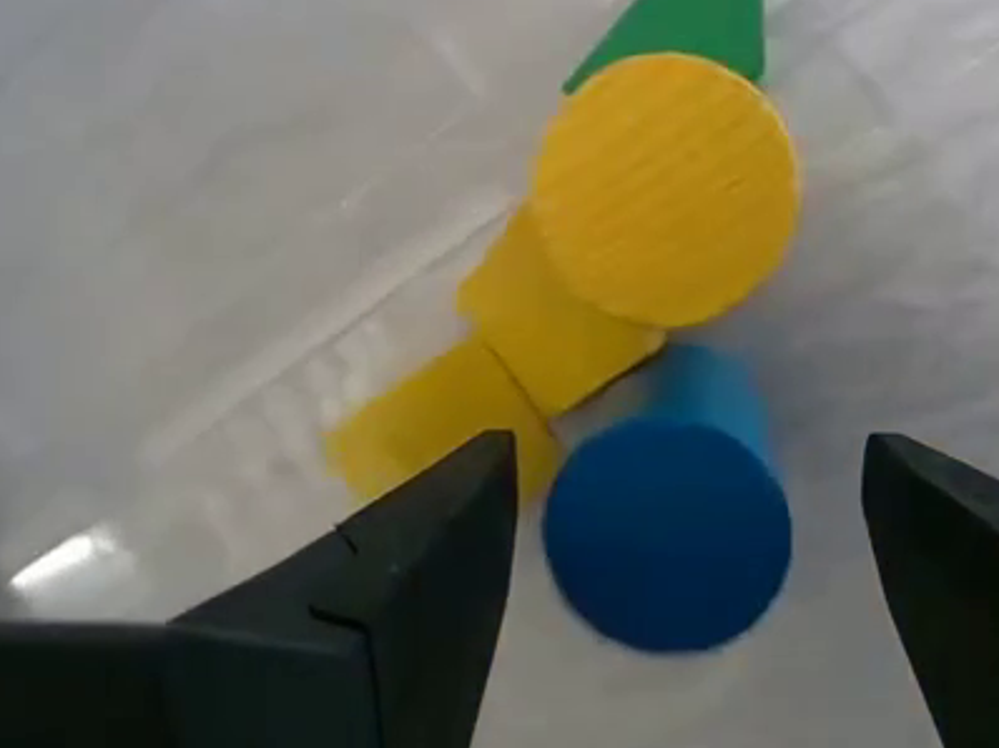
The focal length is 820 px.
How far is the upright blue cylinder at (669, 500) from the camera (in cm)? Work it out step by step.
Real size ≈ 2.7 cm
Opposite edges: (598, 432), (771, 599)
Apparent size = √((771 − 598)² + (599 − 432)²) = 240 px
Depth = focal length × real size ÷ apparent size = 820 × 2.7 ÷ 240 = 9.2 cm
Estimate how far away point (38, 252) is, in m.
0.170
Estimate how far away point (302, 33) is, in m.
0.157
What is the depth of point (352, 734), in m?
0.058
